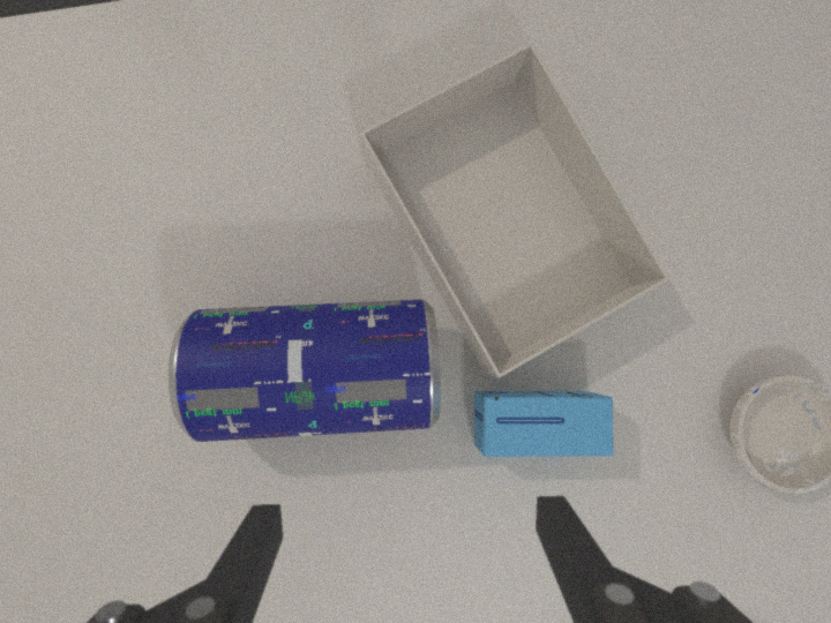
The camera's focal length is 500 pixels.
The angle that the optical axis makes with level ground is 85°.
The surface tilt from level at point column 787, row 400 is 0°.
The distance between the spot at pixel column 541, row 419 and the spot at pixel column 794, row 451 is 6.5 inches.
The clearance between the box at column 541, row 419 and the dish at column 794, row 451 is 3.1 inches.
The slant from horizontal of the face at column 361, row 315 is 50°.
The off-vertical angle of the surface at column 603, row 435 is 90°.
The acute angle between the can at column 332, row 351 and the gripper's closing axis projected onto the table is 2°.
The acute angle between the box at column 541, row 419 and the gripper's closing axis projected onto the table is 2°.
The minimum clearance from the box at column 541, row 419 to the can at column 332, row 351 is 1.0 inches.
